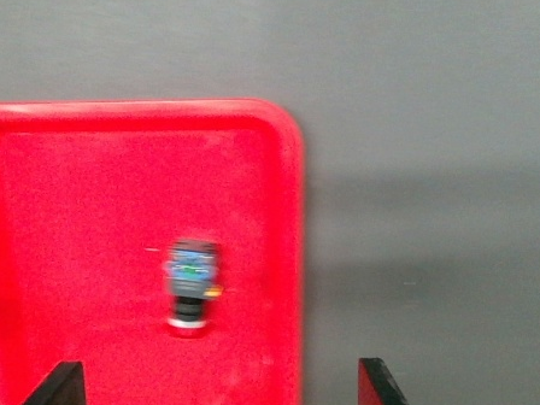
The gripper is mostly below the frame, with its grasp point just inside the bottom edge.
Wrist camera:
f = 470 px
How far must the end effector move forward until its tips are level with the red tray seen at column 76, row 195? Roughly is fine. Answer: 0.22 metres
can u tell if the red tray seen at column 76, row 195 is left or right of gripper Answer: Left
